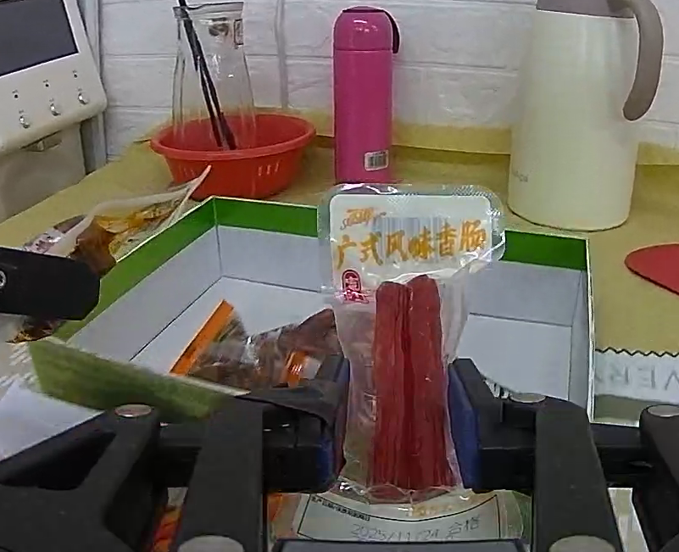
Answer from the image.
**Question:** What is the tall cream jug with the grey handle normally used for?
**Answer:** It is normally used for holding and pouring drinks.

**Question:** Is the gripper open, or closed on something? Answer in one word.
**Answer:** Closed

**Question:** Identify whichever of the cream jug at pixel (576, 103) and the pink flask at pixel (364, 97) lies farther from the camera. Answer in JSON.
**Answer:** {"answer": "pink flask"}

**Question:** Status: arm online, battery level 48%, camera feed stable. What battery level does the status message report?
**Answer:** 48%

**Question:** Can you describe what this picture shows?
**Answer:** A black gripper holds a clear packet of red sausages in front of an open green-edged box on a table, with household containers behind it.

